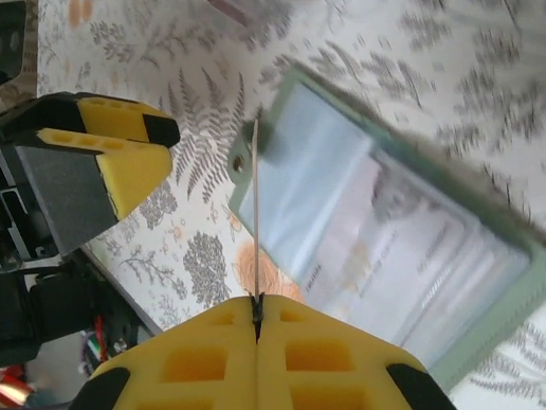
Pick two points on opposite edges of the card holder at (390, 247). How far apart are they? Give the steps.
Real size ≈ 15.1 cm
Opposite edges: (259, 153), (512, 332)
Size in the image = sqrt((512 - 259)^2 + (332 - 153)^2) = 310 px
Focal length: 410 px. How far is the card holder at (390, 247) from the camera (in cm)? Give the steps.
Distance from the camera = focal length * real size / size in the image = 410 * 15.1 / 310 = 20.0 cm
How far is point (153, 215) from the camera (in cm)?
37.1
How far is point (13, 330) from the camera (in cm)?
38.1
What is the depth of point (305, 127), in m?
0.22
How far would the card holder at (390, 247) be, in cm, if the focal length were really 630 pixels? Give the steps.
Distance from the camera = focal length * real size / size in the image = 630 * 15.1 / 310 = 30.7 cm
